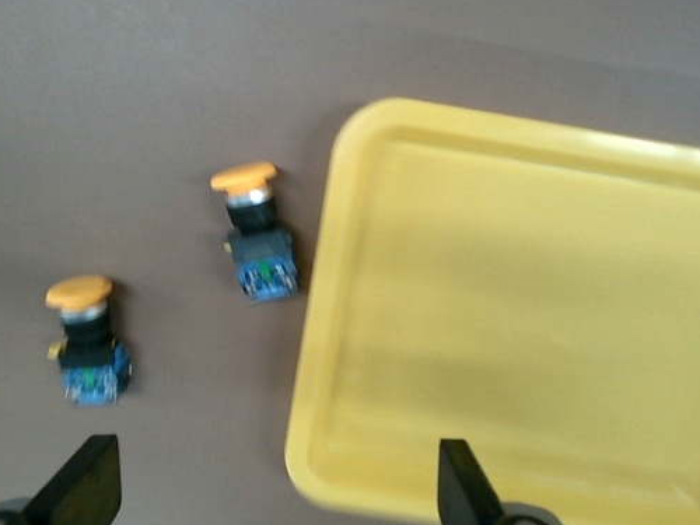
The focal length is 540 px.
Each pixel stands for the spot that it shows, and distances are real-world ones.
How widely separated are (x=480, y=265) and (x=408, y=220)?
0.055 m

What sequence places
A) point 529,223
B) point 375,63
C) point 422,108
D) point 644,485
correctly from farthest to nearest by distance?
1. point 644,485
2. point 529,223
3. point 375,63
4. point 422,108

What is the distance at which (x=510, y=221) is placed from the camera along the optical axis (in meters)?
0.340

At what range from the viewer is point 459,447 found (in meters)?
0.141

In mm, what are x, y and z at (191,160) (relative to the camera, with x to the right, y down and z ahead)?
(-98, -63, 329)

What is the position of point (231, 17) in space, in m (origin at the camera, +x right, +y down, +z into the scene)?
(-0.069, -0.143, 0.309)

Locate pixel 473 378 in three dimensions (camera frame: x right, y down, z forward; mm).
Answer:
(82, 77, 367)

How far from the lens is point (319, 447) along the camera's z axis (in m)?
0.369

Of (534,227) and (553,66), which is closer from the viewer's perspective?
(553,66)

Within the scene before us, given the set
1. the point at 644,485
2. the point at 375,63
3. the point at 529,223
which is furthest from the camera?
the point at 644,485

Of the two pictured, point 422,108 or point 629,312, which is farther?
point 629,312

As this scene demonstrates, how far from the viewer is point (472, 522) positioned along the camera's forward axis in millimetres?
118

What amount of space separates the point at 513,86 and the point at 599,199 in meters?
0.088

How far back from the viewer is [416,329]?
35.7 cm

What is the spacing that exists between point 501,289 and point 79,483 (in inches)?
11.08

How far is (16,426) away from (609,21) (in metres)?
0.468

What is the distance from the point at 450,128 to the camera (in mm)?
300

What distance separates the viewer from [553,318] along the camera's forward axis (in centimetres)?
35.7

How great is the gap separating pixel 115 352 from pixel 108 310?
0.092 feet

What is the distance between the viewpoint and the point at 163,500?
0.390m

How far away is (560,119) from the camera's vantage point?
327 mm

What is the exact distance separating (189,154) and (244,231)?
2.45 inches

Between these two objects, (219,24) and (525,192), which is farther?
(525,192)
